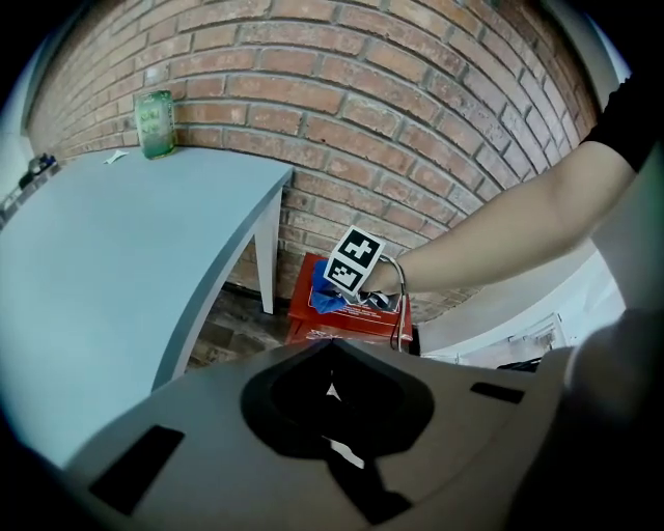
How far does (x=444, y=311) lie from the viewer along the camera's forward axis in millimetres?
801

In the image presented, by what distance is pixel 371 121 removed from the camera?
236 millimetres

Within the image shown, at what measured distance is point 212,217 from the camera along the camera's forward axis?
15.5cm

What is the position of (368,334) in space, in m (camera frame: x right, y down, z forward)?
(0.092, 0.185, 0.387)

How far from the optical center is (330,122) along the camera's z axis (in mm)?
245

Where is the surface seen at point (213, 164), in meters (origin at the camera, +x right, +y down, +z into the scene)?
(-0.236, -0.197, 0.232)

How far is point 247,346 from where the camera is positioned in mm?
709

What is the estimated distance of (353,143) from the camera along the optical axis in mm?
273

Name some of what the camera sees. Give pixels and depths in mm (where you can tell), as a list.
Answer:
- red box (352,316): 391 mm
- brick wall (415,115)
- light blue table (115,240)
- green container (157,123)

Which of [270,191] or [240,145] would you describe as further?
[240,145]

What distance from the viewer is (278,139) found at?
10.68 inches

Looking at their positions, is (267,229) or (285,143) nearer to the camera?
(285,143)

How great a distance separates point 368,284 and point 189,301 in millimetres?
243

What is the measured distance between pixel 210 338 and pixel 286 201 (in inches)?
31.87

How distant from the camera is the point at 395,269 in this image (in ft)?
0.758

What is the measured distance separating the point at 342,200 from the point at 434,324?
96.3 centimetres

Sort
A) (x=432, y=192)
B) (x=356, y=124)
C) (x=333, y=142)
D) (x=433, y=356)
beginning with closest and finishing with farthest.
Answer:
(x=356, y=124) → (x=333, y=142) → (x=432, y=192) → (x=433, y=356)

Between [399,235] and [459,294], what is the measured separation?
0.530m
